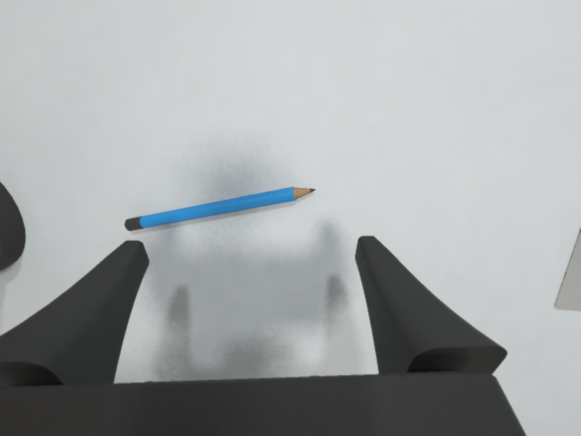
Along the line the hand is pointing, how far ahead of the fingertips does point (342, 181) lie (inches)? 2.2
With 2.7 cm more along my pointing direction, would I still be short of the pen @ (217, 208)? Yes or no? yes
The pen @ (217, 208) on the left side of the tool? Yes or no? yes
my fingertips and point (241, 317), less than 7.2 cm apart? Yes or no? no
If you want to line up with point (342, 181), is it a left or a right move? right
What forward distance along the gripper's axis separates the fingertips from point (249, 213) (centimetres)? 6.0
